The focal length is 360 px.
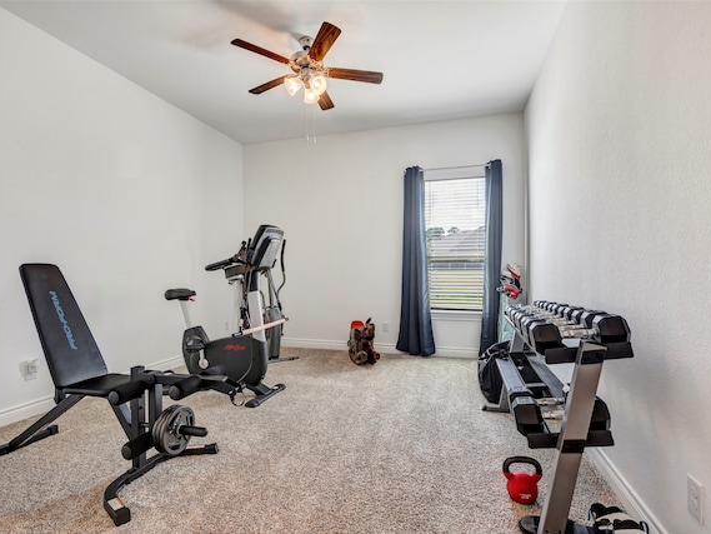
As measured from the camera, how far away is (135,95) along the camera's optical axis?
328 centimetres

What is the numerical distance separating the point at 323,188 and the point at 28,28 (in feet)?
9.53

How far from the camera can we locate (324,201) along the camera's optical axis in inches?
181

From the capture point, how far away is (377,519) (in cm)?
148

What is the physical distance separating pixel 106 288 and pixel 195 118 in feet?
7.06

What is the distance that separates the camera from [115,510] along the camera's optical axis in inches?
57.0

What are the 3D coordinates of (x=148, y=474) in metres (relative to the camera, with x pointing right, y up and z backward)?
(-1.04, -1.04, -1.78)

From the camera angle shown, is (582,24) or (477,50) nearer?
(582,24)

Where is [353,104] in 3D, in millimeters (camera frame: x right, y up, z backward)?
(-29, 1675, -3720)

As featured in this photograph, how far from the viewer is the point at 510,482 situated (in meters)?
1.59

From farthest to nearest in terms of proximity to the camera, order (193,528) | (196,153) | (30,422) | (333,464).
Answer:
(196,153) → (30,422) → (333,464) → (193,528)

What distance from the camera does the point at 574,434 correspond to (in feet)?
4.05

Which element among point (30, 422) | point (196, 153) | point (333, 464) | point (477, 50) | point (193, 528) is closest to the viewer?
point (193, 528)

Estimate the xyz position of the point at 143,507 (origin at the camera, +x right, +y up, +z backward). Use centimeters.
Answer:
(-92, -104, -154)

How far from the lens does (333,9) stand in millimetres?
2334

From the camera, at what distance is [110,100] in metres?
3.04

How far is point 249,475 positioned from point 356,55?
2.97 m

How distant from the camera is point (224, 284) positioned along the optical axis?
4.55 metres

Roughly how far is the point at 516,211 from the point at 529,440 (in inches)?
124

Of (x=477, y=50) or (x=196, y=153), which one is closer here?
(x=477, y=50)

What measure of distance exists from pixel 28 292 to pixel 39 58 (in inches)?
69.6

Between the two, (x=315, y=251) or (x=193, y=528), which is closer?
(x=193, y=528)

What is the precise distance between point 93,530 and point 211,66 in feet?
10.3
